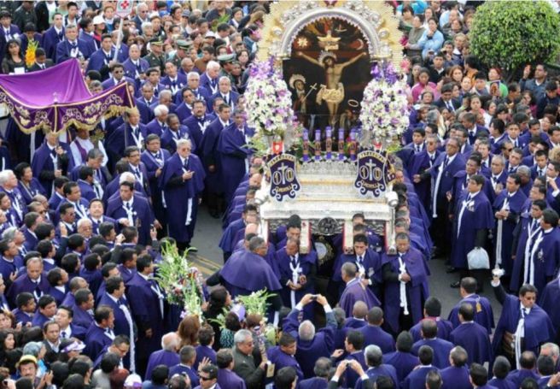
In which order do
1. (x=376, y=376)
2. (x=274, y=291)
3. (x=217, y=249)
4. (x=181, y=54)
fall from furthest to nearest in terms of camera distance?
(x=181, y=54)
(x=217, y=249)
(x=274, y=291)
(x=376, y=376)

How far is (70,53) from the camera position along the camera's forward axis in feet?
93.8

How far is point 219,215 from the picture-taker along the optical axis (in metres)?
25.1

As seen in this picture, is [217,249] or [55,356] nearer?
[55,356]

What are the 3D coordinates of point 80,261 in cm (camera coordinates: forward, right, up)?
(1895, -266, -89)

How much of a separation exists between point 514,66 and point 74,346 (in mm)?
13798

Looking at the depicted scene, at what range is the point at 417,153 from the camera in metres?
23.4

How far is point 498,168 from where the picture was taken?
22.2 meters

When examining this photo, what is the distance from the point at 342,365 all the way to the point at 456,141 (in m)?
8.11

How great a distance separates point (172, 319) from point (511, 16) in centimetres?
1104

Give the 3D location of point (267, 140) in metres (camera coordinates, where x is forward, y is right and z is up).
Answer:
(21.98, -0.19, 0.83)

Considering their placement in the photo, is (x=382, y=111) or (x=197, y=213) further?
(x=197, y=213)

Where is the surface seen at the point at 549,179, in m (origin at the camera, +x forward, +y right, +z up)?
(21.55, 4.09, 0.22)

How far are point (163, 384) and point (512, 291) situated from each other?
776cm

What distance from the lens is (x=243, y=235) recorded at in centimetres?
2027

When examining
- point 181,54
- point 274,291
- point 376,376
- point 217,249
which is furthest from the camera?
point 181,54

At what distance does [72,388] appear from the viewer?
1465 centimetres

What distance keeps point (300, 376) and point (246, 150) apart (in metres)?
8.57

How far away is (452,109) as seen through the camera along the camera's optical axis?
84.3ft

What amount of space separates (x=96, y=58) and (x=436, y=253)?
8328 millimetres

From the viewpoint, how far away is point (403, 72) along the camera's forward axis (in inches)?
926

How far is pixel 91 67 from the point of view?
27.7m

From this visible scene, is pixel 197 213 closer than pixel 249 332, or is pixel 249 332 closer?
pixel 249 332
